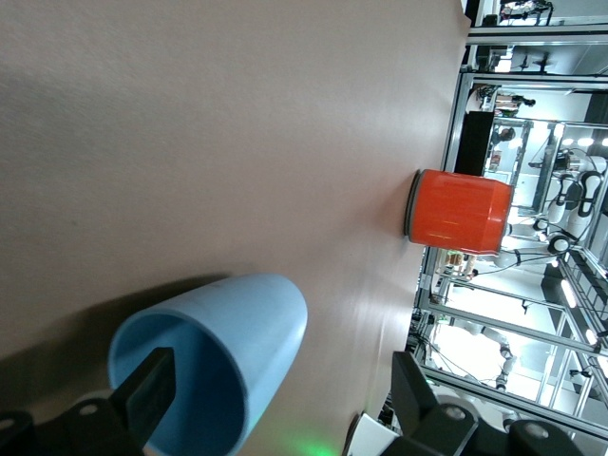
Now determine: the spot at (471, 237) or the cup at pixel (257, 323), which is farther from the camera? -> spot at (471, 237)
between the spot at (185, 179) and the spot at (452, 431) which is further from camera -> spot at (185, 179)
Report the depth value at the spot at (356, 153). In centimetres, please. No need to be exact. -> 45
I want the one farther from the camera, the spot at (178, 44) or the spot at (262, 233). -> spot at (262, 233)
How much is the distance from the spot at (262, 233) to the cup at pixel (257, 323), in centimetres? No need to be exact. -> 11
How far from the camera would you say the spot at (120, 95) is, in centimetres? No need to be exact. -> 16
